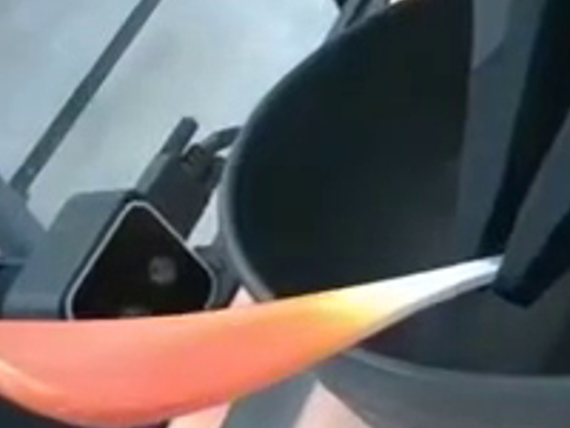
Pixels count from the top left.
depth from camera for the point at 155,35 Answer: 2046 millimeters
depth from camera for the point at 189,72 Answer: 1892 millimeters
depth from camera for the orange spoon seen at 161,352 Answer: 102 millimeters
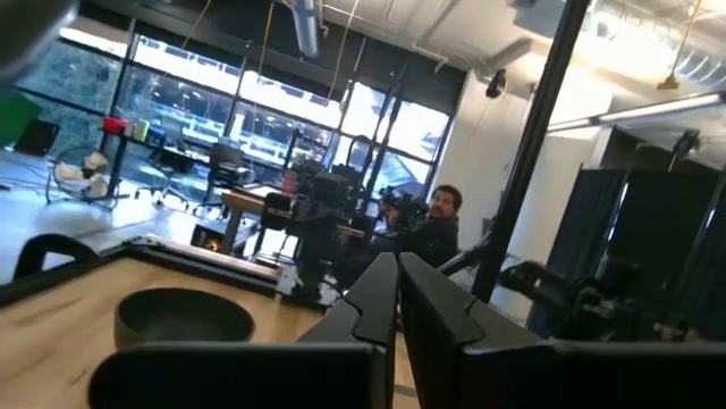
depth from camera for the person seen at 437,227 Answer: 2377 millimeters
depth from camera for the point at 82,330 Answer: 465 millimeters
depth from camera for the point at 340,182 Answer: 717 millimeters
